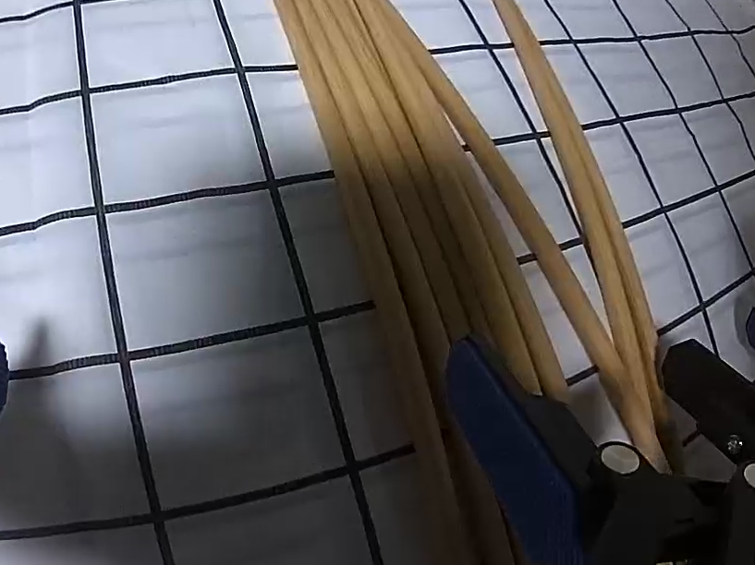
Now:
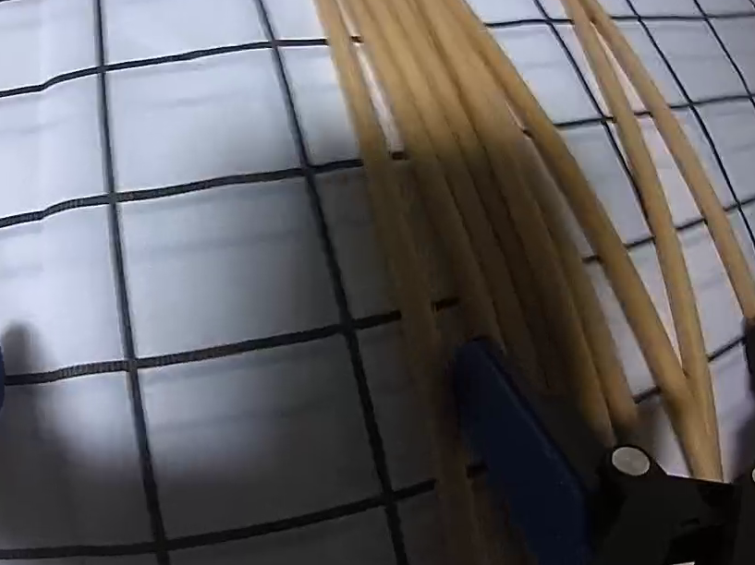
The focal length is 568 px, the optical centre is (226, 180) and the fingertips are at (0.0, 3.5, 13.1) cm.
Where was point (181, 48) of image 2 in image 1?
[157, 73]
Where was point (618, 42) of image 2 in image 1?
[552, 65]
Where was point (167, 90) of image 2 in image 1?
[145, 111]
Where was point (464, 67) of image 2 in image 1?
[409, 91]
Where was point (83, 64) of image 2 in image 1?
[67, 86]
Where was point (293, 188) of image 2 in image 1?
[260, 200]
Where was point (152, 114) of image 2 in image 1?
[134, 134]
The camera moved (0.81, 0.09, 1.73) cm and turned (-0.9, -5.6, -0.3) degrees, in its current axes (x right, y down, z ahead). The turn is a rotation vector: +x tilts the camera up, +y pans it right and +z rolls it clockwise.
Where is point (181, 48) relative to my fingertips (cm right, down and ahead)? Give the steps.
Match in image 1: (157, 73)
Lens distortion: small
Corrected for the turn = (157, 73) rotated by (0.9, 5.6, 0.3) degrees = (213, 64)
Disparity in x = 213 - 181 = 32 px
Pixels from centre = 213 - 226 = -13 px
Depth = (focal length × move right - pixels from centre × move ahead) / disparity = (568 × 0.81 - (-13) × 1.73) / 32 = (460.08 - (-22.49)) / 32 = 482.57 / 32 = 15.1 cm
Right of the camera = (x - centre x) × depth / focal length = (181 - 226) × 15.1 / 568 = -1.2 cm
Down from the camera = (y - centre y) × depth / focal length = (48 - 180) × 15.1 / 568 = -3.5 cm
From the fingertips = (right, down, depth) - fingertips = (-1.2, -3.5, 15.1) - (0.0, 3.5, 13.1) = (-1.2, -7.0, 2.0) cm
Between the fingers? no
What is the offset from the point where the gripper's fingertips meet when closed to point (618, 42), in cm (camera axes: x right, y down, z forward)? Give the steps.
Match in image 1: (552, 65)
Lens distortion: too large to triangulate
Depth ≈ 15.6 cm
Right of the camera ≈ 13.4 cm
Down from the camera ≈ -4.7 cm
From the fingertips = (right, down, depth) - fingertips = (13.4, -4.7, 15.6) - (0.0, 3.5, 13.1) = (13.4, -8.2, 2.5) cm
Between the fingers? no
